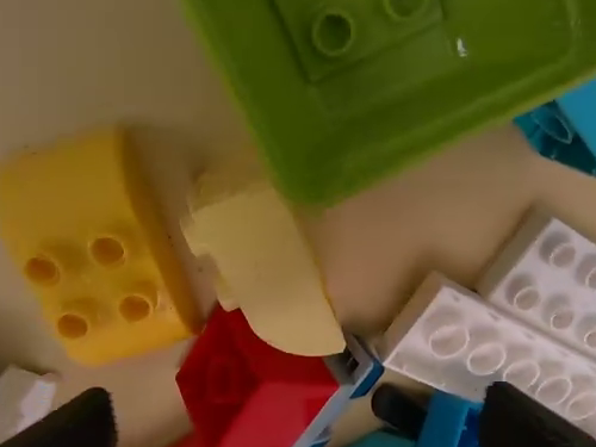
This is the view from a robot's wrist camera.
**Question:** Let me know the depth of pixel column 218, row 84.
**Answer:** 12.9 centimetres

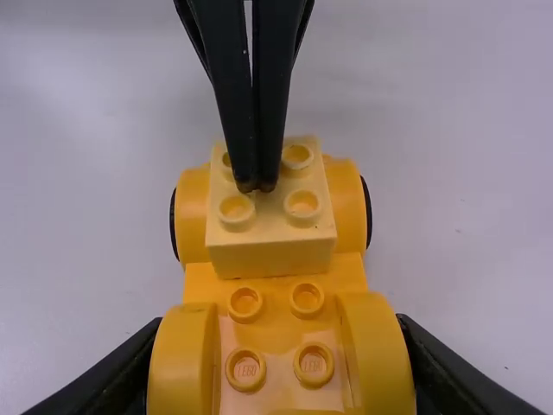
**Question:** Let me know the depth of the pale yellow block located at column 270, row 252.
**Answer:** 8.7 centimetres

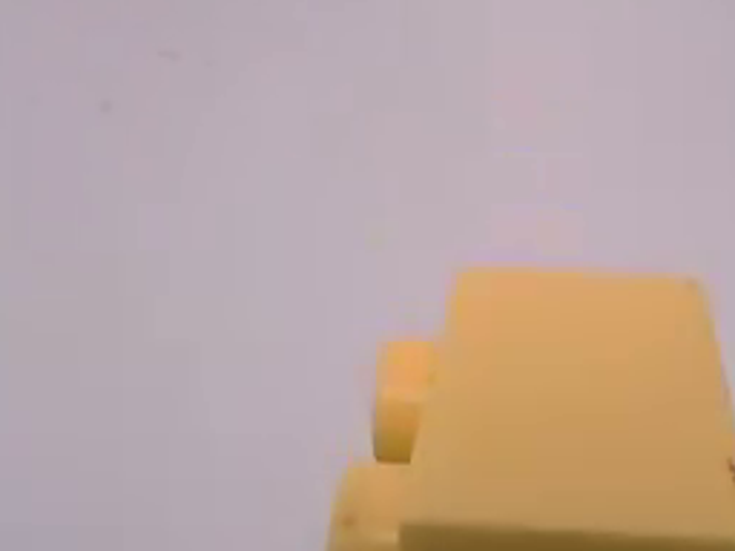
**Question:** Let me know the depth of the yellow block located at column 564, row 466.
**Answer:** 7.3 centimetres

